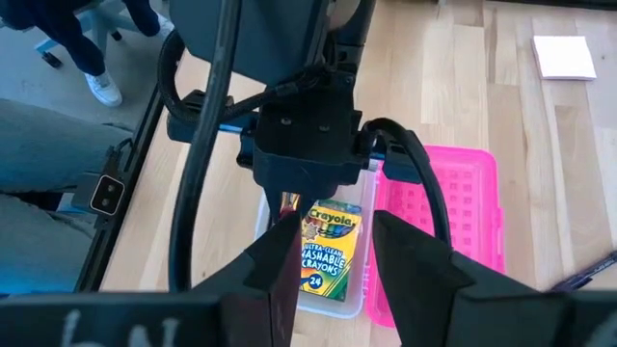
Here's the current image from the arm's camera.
How far ahead of the fingertips, along the gripper's axis, is the crayon box @ column 328, row 245? Use centimeters. Roughly is fine. Just the number. Answer: 21
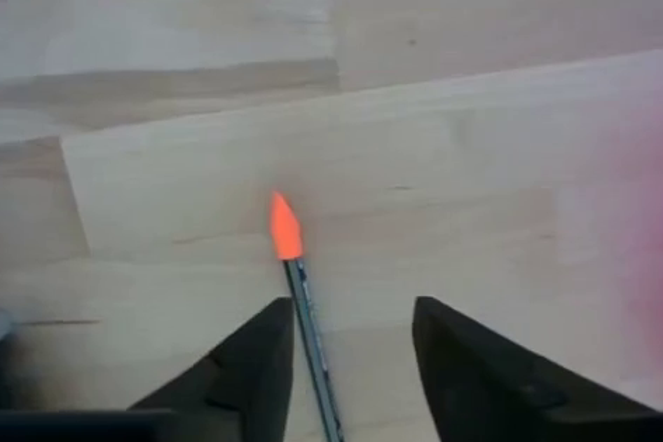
How far ahead of the fingertips, along the gripper's axis, is the pencil @ column 303, row 302? Use centimeters. Roughly is fine. Just the number. Answer: 7
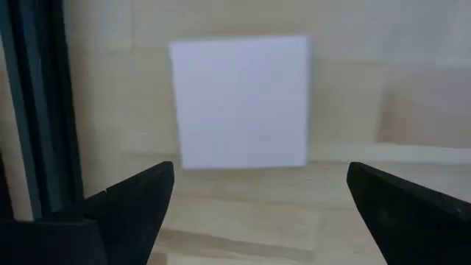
How far ahead of the fingertips, along the gripper's axis, is the dark table frame rail @ column 33, row 110? Use centimeters. Roughly is fine. Just the number. Answer: 4
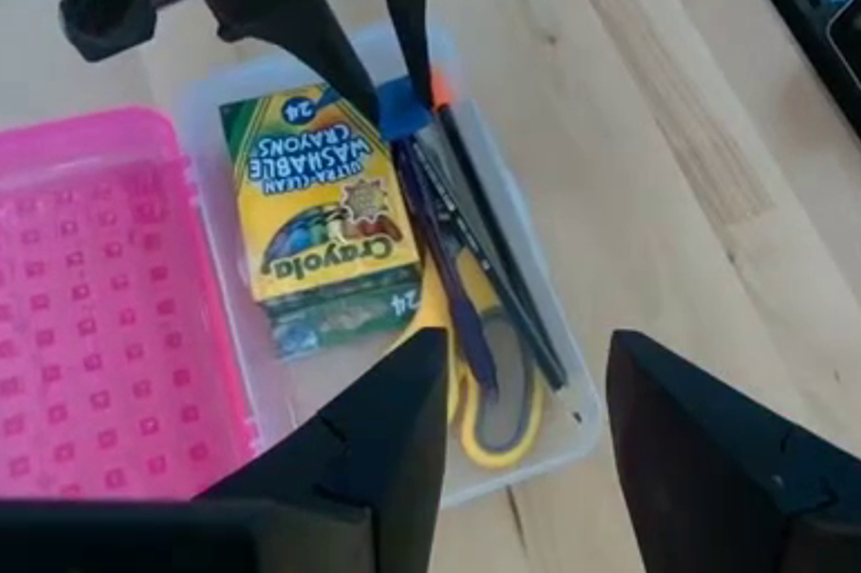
How far ahead of the fingertips, along the gripper's axis, is the open pink lid @ column 34, row 323? Use centimeters. Roughly is fine. Just the number. Answer: 19
